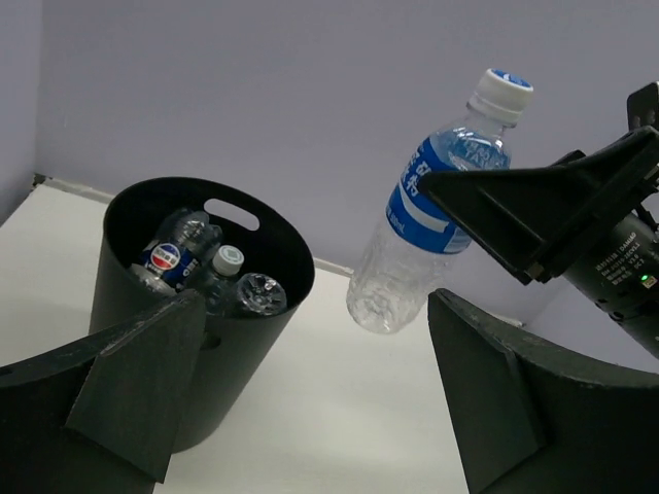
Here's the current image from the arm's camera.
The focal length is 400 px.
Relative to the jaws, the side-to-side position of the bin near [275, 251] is 5.8 centimeters to the left.
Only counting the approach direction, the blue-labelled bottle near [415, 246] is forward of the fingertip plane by 9.9 centimeters.
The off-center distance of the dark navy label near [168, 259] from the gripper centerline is 15.4 centimeters to the left.
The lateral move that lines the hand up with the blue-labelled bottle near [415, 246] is 6.4 centimeters to the right.
